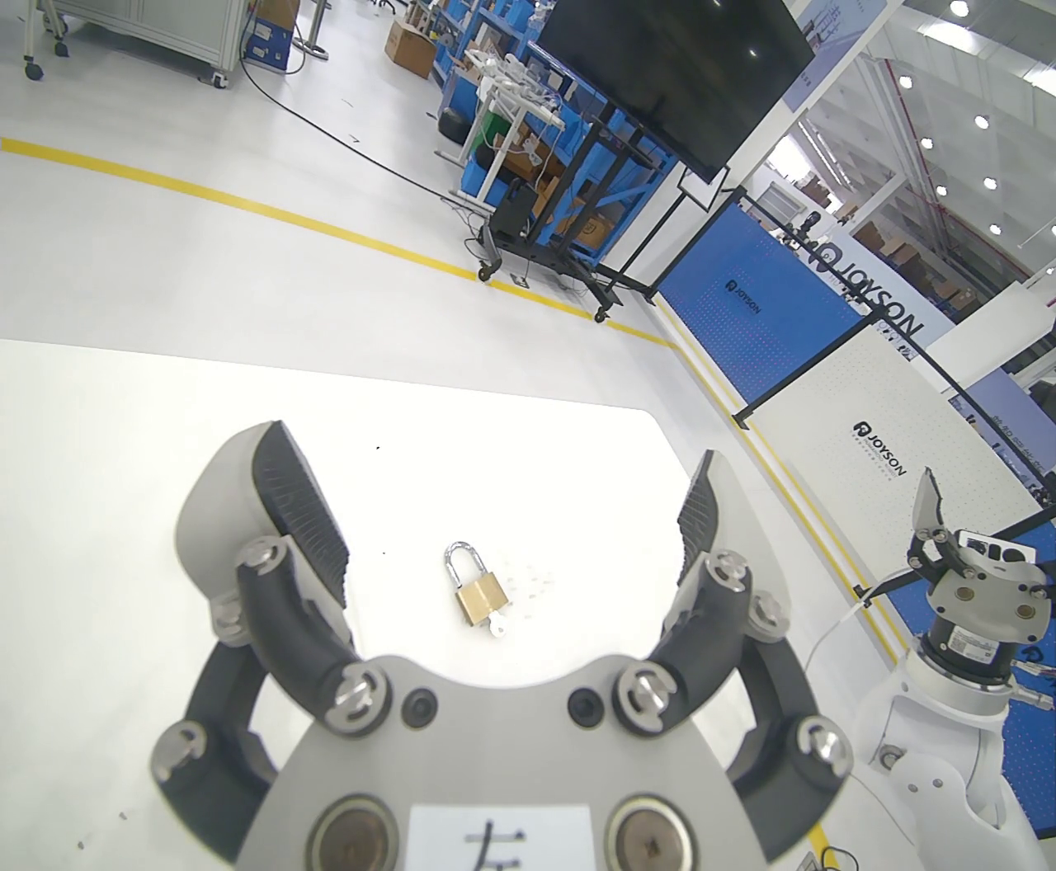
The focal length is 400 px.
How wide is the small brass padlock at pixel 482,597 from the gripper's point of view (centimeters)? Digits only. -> 4
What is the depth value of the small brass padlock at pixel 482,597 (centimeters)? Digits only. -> 37
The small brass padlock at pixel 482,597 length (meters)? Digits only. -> 0.10
